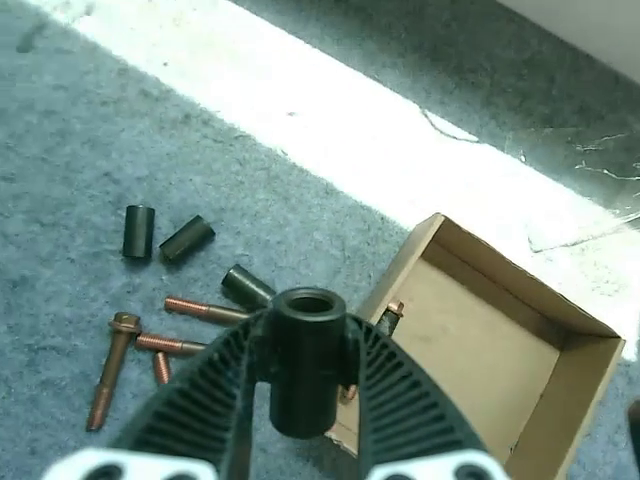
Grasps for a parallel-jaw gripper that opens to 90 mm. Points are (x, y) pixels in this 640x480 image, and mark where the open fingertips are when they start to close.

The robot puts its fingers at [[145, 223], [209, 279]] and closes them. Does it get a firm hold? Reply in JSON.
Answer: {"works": false, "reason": "blocked"}

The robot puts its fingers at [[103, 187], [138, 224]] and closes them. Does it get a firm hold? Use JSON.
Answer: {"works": false, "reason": "misses"}

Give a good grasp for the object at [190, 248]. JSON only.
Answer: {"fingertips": [[185, 198], [195, 282]]}

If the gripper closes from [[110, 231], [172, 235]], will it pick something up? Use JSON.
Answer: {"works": false, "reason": "blocked"}

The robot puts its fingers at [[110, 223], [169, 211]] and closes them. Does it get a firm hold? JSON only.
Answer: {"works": true}

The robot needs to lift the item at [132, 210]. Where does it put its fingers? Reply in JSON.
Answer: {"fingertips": [[98, 278], [175, 188]]}

